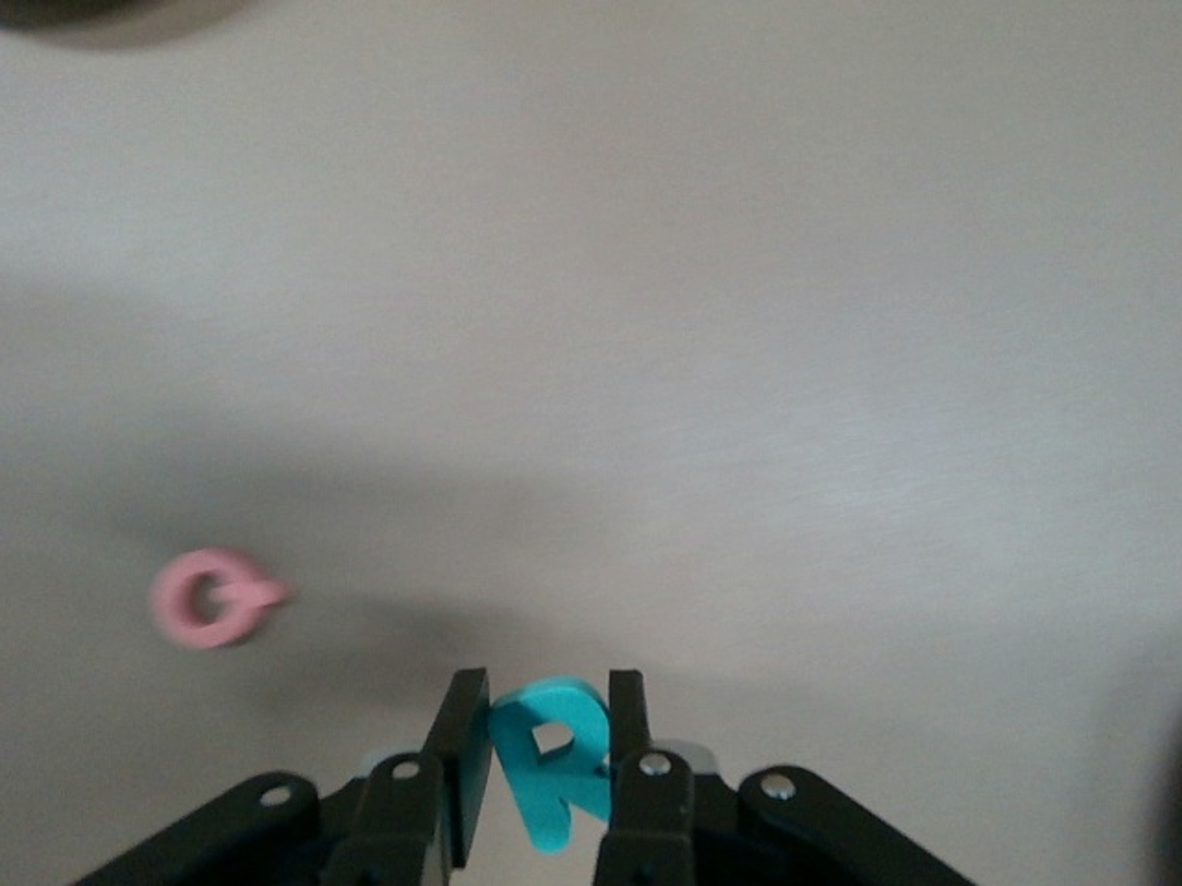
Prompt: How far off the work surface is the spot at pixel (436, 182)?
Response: about 0.0 centimeters

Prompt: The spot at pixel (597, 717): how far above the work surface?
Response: about 9.4 centimeters

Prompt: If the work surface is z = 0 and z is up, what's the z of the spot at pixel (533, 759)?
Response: about 9.1 centimeters

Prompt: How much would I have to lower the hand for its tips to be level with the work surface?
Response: about 8.5 centimeters

